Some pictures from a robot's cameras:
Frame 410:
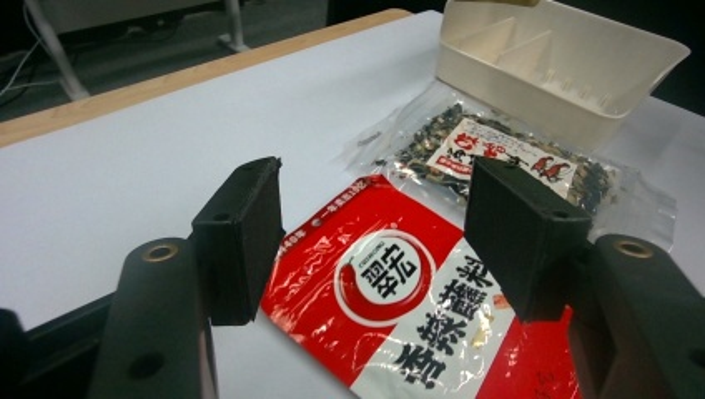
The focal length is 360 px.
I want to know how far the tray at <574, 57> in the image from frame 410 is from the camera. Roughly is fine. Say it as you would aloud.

forty-five centimetres

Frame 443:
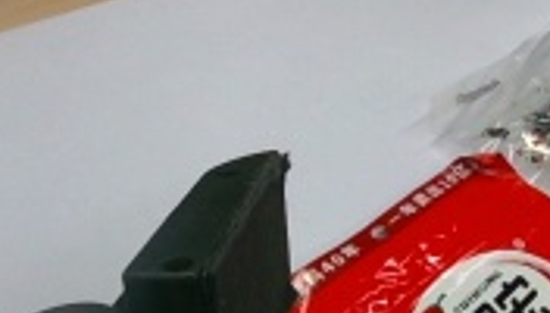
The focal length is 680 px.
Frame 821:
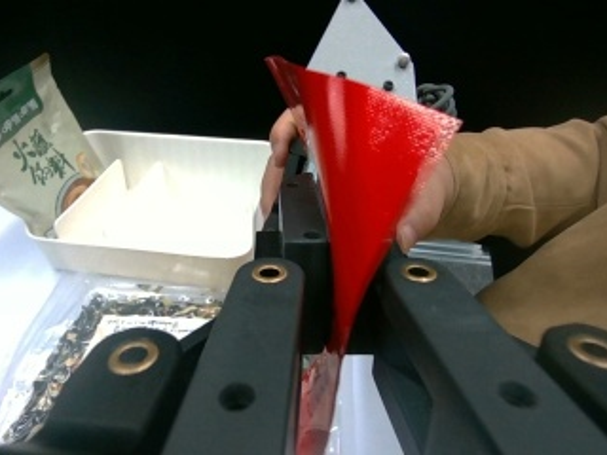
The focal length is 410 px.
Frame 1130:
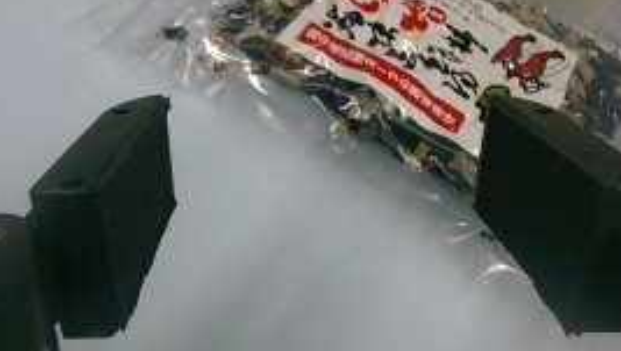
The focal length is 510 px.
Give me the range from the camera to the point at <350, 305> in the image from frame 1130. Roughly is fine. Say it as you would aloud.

seventeen centimetres

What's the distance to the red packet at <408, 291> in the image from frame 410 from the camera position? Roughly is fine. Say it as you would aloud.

twenty-five centimetres

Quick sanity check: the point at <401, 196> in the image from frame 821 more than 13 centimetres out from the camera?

nope

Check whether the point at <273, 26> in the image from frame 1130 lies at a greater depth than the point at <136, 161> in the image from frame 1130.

yep

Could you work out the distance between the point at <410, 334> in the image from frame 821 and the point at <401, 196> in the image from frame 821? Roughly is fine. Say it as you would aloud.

two centimetres

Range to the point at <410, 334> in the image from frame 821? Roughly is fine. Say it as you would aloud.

seven centimetres

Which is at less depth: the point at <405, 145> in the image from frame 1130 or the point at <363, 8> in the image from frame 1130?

the point at <405, 145> in the image from frame 1130

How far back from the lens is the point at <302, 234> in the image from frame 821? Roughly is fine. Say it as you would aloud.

nine centimetres

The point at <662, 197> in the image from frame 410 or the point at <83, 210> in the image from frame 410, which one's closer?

the point at <83, 210> in the image from frame 410

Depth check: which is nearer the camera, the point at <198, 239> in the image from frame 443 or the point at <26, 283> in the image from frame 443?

the point at <198, 239> in the image from frame 443

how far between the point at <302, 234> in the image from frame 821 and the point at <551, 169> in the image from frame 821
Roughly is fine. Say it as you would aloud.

thirty-five centimetres

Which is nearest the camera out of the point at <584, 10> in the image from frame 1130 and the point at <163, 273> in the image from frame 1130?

the point at <163, 273> in the image from frame 1130

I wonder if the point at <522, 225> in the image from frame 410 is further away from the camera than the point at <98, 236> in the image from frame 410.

nope

